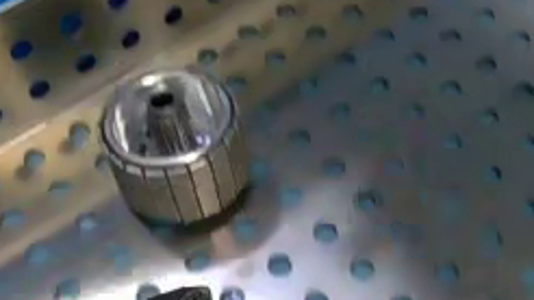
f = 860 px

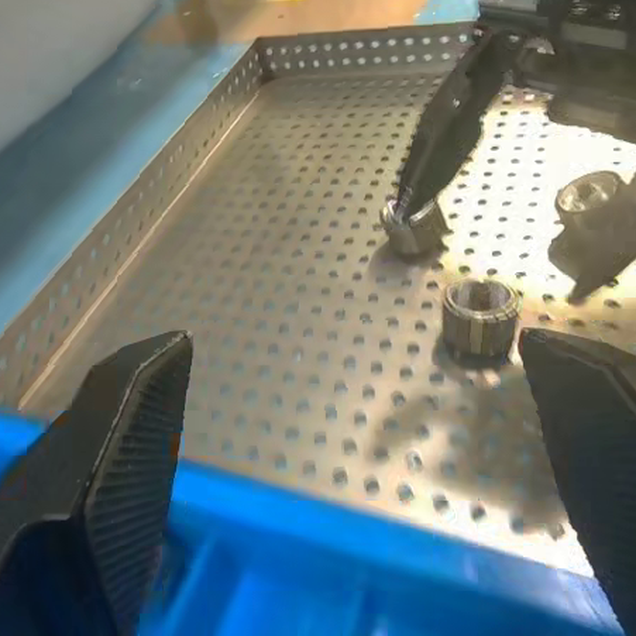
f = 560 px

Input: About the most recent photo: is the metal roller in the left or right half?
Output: right
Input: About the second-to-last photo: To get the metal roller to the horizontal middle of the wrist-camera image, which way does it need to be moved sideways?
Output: right
